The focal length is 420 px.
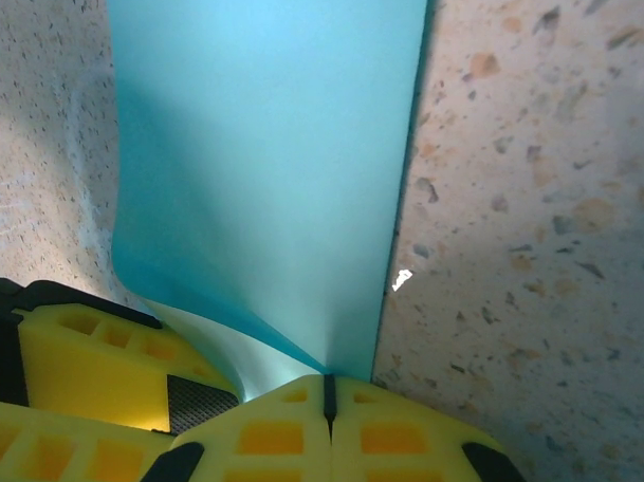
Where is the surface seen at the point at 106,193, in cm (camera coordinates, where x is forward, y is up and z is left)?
(14.3, 1.6, 7.4)

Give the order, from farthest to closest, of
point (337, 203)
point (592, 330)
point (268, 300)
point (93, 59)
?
1. point (93, 59)
2. point (268, 300)
3. point (337, 203)
4. point (592, 330)

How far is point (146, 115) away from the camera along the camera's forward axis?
11.3 centimetres

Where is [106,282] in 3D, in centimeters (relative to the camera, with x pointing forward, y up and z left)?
(16.5, -1.7, 8.6)

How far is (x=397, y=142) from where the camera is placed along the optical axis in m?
0.07

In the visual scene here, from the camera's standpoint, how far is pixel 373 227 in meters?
0.07

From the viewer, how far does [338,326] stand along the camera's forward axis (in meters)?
0.09

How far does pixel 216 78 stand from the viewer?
0.09 metres

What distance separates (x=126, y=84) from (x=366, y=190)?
8.3 centimetres

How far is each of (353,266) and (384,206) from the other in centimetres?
1.5

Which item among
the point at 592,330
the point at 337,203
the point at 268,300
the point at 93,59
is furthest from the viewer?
the point at 93,59

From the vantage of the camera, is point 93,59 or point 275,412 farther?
point 93,59

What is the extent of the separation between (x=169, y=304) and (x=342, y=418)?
0.08m

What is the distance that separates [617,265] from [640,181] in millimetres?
11

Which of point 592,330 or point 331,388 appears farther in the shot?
point 331,388

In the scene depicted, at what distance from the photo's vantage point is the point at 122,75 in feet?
0.38

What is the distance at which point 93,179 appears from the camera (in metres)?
0.15

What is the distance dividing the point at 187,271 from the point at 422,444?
0.08 m

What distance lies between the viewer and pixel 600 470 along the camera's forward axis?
0.200ft

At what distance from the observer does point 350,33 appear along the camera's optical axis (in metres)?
0.07

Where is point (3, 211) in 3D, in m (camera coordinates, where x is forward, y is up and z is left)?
(0.234, 0.016, 0.180)

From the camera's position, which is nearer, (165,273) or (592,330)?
(592,330)

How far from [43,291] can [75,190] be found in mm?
52
